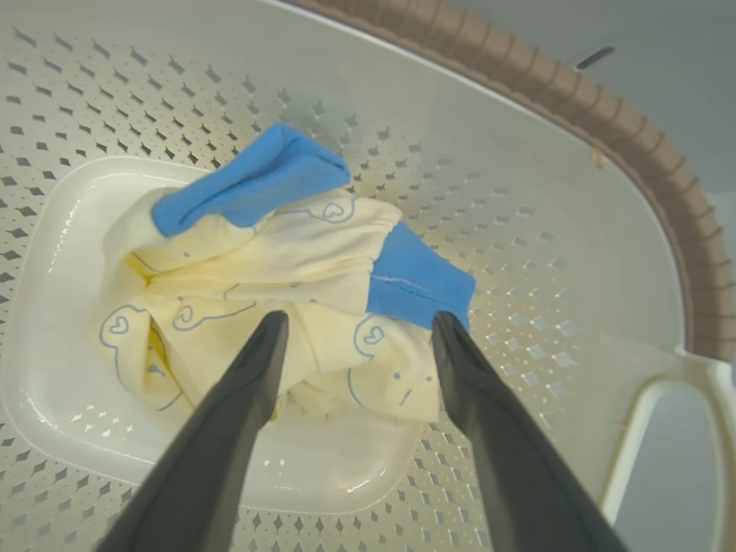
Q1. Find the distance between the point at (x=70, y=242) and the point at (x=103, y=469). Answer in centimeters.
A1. 12.9cm

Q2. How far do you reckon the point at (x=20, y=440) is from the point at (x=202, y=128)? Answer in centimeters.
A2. 19.9cm

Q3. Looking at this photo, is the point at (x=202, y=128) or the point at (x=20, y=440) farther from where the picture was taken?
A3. The point at (x=20, y=440)

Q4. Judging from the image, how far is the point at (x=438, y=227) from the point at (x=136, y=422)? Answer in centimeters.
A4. 20.1cm

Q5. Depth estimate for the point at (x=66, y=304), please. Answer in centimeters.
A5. 20.1cm

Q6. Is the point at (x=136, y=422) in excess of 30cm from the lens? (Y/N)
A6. N

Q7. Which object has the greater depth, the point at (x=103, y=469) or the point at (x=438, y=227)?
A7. The point at (x=103, y=469)

